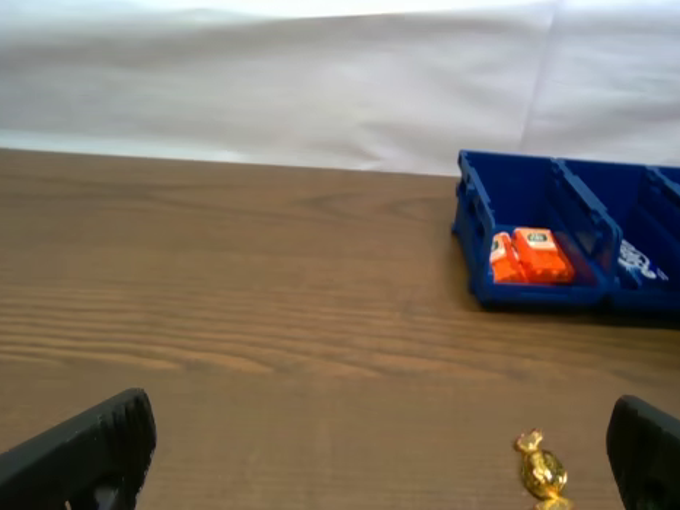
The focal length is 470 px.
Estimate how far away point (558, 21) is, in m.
0.509
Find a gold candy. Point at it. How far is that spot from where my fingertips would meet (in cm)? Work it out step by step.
Where the fingertips would meet: pixel (372, 423), depth ~ 9.6 cm
Gold candy: pixel (542, 467), depth ~ 25.8 cm
Ahead = object depth - fingertip depth = 25.8 - 9.6 = 16.2 cm
Right of the fingertips ~ 9.4 cm
Down from the fingertips ~ 8.4 cm
Straight-line distance = sqrt(ahead**2 + right**2 + down**2) = sqrt(16.2**2 + 9.4**2 + 8.4**2) = 20.5 cm
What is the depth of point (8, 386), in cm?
29.1
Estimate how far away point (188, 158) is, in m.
0.591
